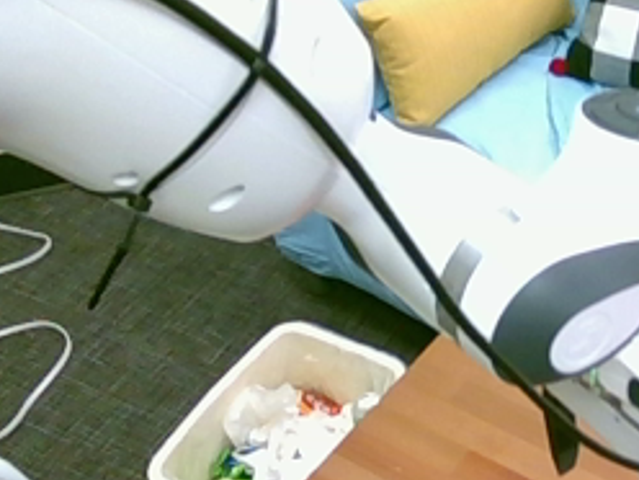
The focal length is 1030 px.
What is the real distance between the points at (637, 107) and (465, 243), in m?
0.12
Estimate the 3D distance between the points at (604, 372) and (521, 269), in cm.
14.2
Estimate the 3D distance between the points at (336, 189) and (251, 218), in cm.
3.3
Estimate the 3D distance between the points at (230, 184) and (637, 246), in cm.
26.5
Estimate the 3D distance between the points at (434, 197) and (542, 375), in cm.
11.6
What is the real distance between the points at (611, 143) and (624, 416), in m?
0.21
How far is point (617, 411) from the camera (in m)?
0.69
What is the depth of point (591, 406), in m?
0.72
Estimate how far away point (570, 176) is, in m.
0.54
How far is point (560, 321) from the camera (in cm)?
52.5
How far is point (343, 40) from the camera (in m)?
0.36
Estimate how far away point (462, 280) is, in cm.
54.5
